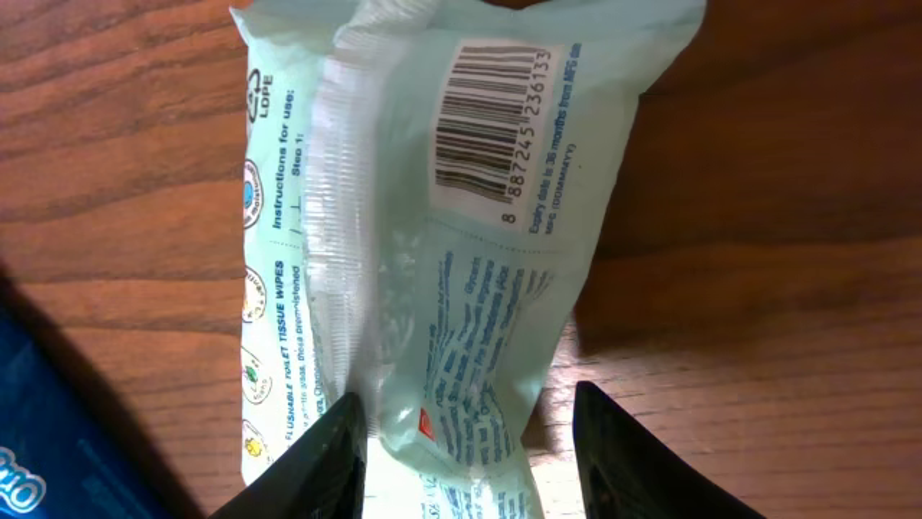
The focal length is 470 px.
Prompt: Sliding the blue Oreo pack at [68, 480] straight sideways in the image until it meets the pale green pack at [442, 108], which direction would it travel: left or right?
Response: right

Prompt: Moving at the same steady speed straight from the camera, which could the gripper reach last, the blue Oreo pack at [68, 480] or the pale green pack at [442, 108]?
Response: the blue Oreo pack

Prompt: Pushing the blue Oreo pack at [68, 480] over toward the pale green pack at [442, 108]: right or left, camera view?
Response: right

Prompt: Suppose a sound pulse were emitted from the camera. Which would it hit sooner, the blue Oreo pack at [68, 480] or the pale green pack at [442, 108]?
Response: the pale green pack

